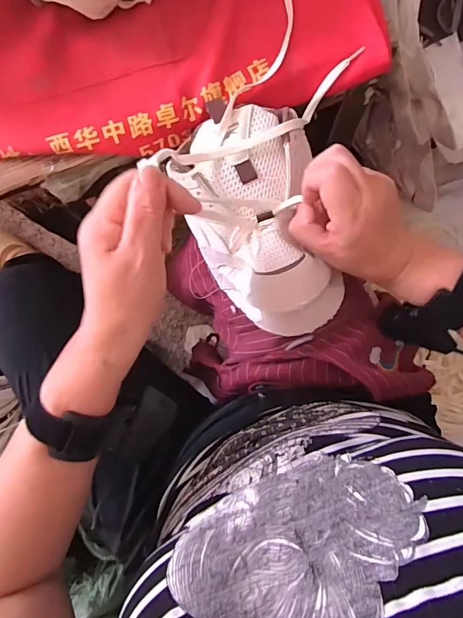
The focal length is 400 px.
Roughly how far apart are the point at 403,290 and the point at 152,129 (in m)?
0.281

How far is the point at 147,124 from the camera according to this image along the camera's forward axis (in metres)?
0.386

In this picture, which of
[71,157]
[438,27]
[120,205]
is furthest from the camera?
[438,27]

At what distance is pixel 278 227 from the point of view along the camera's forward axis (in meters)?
0.362

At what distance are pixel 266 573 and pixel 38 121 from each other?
428mm

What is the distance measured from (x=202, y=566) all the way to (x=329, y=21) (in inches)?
18.53

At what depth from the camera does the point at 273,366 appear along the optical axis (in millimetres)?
404

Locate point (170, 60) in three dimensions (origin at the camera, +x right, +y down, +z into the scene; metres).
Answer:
(-0.060, -0.244, 0.394)

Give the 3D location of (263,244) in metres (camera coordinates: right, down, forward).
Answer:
(0.029, -0.058, 0.364)

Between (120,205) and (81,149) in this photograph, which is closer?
(120,205)

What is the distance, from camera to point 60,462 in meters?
0.280

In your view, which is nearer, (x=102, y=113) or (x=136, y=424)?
(x=136, y=424)

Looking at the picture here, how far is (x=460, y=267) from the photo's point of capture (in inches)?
13.72

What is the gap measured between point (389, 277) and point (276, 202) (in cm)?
12.1

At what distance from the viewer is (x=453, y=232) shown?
81.8 cm

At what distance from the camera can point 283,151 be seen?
358 mm

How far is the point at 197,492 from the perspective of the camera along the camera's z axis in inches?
13.59

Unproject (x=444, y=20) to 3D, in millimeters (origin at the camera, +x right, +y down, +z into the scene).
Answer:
(277, -375, 520)

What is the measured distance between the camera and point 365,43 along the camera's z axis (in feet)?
1.260

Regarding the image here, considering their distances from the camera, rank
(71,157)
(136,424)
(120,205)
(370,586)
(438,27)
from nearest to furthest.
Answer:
(370,586), (120,205), (136,424), (71,157), (438,27)

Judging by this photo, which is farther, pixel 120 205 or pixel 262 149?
pixel 262 149

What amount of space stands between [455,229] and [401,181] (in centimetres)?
24.0

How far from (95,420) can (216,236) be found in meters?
0.202
